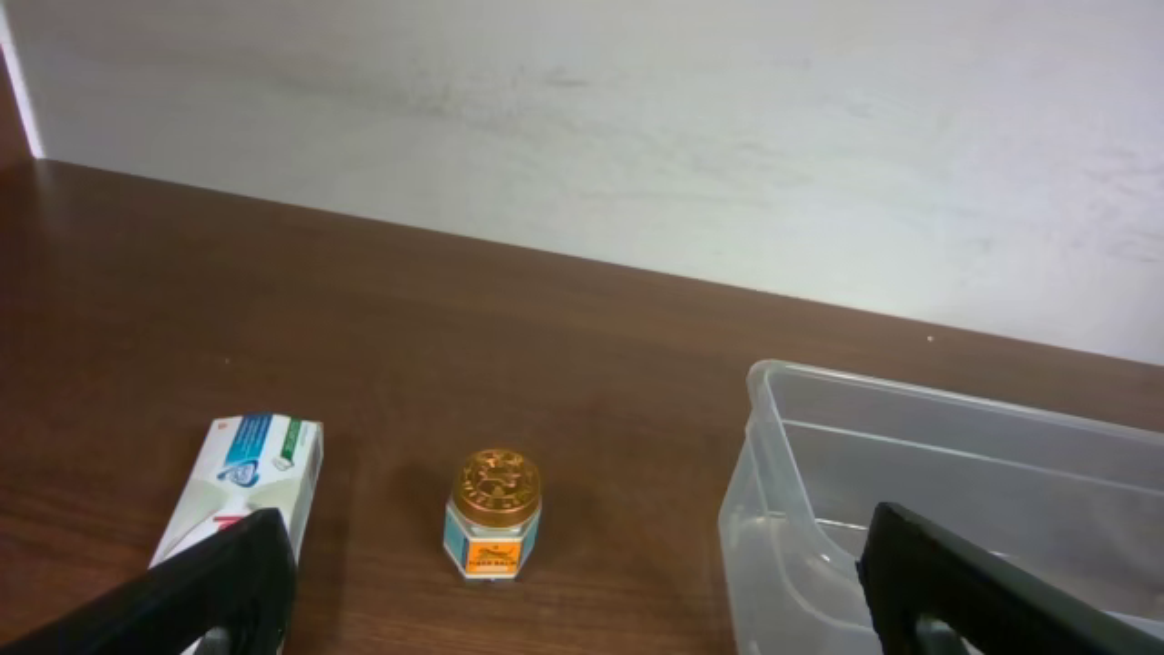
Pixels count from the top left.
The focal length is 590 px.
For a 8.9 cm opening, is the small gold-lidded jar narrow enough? Yes.
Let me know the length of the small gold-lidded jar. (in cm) About 5.8 cm.
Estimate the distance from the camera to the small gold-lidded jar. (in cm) About 25.4 cm.
